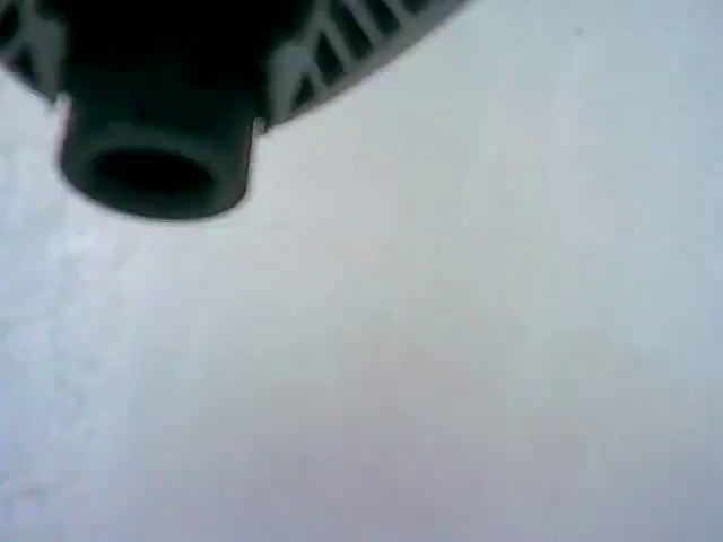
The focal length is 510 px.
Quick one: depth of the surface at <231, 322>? 25.5 cm
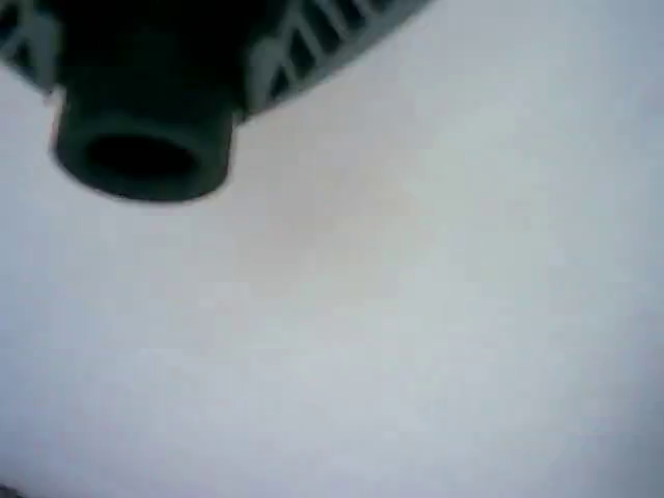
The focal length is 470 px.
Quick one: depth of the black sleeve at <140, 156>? 9.1 cm
